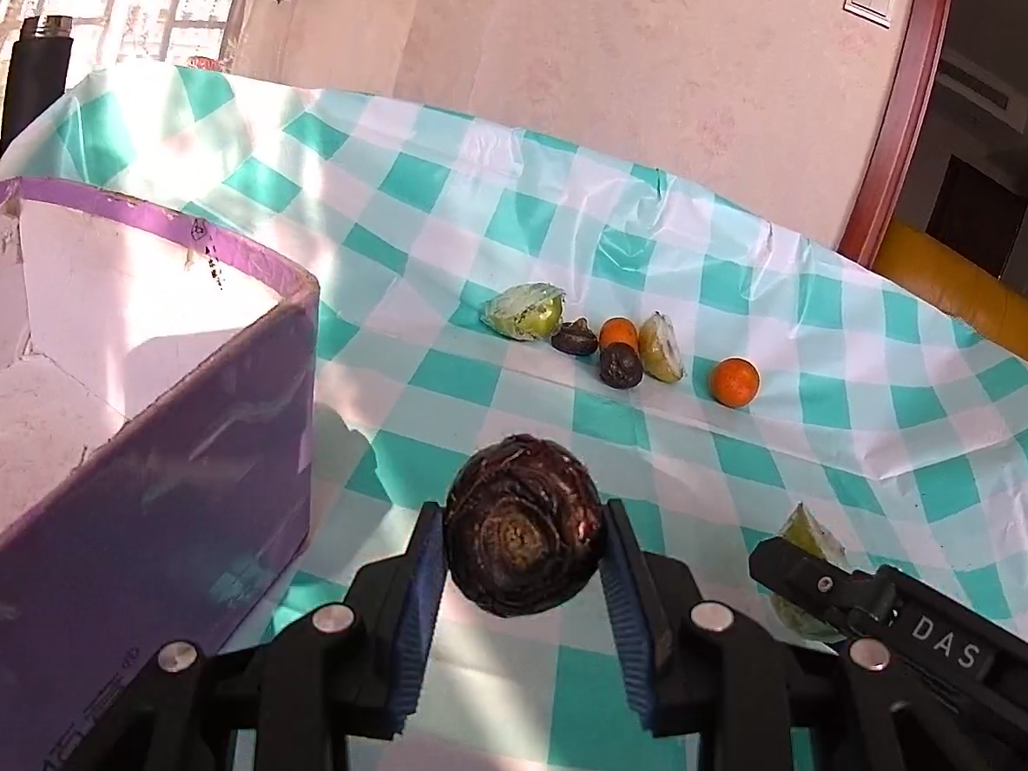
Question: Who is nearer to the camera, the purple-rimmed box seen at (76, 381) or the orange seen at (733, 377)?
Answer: The purple-rimmed box

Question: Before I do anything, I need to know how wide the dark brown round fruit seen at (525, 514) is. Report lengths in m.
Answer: Approx. 0.033m

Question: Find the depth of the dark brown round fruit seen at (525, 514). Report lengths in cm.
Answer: Approx. 10.6cm

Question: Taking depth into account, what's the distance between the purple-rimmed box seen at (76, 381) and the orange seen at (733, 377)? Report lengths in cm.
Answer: Approx. 49.2cm

